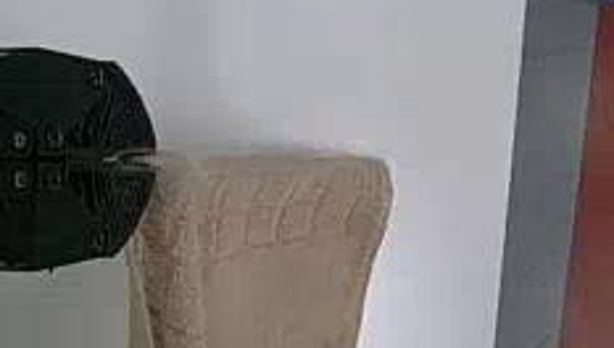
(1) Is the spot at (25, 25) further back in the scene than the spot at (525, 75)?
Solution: No
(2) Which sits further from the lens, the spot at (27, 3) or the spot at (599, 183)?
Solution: The spot at (599, 183)
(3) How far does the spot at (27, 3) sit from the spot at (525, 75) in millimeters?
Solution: 1779 mm
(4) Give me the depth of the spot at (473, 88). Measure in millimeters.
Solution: 508 mm
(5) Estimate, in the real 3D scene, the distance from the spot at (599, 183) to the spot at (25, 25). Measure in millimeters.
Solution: 2413 mm
